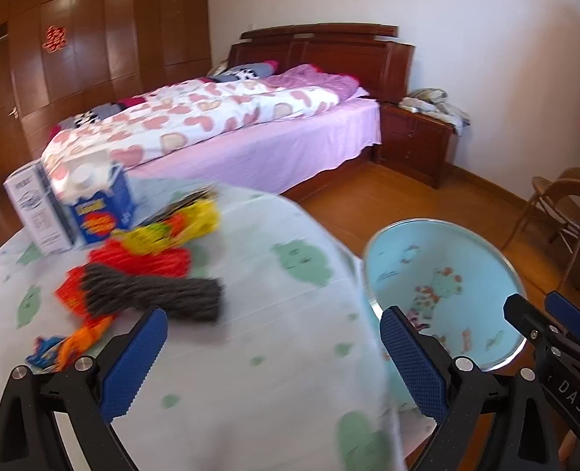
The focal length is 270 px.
The orange-and-blue wrapper near column 61, row 346 vs the yellow wrapper near column 182, row 225: is the first one farther from the camera? Write 1 for yes and 0 for no.
0
Determine the distance from the point at column 178, row 86 to the point at column 433, row 371. (in meters) Digits only.
2.139
Assess if the red wrapper near column 139, row 260 is at a larger distance from the camera than the point at column 350, row 48. Write 1 for yes and 0 for no.
0
Check which of the point at column 116, row 205 and the point at column 433, row 371 is farther from the camera.
point at column 116, row 205
Depth check: is the point at column 173, row 61 in front of the point at column 178, row 86 from the camera's point of view? Write 1 for yes and 0 for no.
0
Estimate the real-world distance between the orange-and-blue wrapper near column 61, row 346 and the yellow wrapper near column 182, row 225. (in meters) Digits only.
0.167
